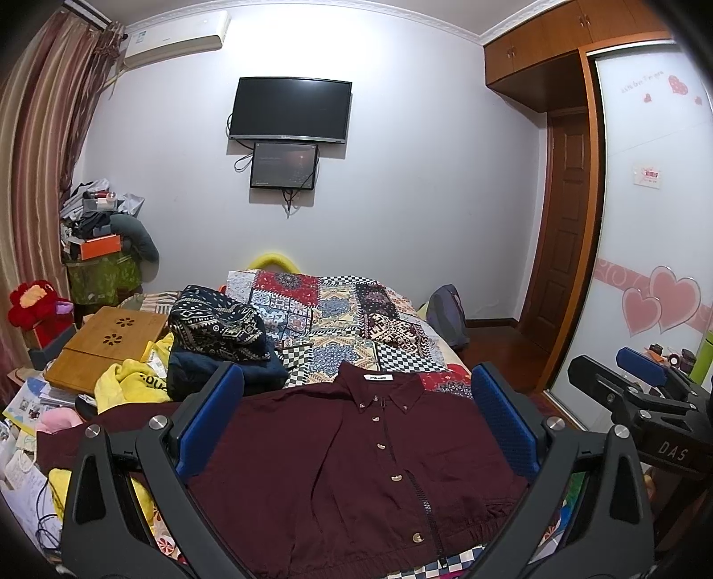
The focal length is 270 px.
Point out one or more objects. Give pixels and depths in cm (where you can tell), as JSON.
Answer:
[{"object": "yellow garment", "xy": [129, 383]}, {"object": "patchwork quilt", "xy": [339, 321], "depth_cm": 87.8}, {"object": "dark maroon jacket", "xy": [357, 463], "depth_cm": 30.6}, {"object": "wooden lap desk", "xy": [107, 343]}]

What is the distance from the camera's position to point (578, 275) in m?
0.986

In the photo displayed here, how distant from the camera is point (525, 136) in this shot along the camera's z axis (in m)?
1.707

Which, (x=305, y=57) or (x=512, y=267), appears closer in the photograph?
(x=305, y=57)

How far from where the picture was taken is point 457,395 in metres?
0.584

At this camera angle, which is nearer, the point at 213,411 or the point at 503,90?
the point at 213,411

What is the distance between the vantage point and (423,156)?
1.647 m

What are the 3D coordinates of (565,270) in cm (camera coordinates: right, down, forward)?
(156.9, -12.4, 162.4)

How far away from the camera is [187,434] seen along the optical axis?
0.065 meters

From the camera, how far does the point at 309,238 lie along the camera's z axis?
169.4cm

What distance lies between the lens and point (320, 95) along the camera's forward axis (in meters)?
1.351

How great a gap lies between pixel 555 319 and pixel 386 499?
83.50 inches

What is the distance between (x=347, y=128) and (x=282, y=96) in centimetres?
45.4

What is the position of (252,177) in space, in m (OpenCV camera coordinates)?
(-0.619, -0.644, 1.437)

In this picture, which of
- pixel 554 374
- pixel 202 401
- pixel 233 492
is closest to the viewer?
pixel 202 401

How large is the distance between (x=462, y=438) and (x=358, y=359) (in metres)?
0.313

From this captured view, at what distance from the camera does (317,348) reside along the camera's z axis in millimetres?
683

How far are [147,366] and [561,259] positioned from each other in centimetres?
239.8
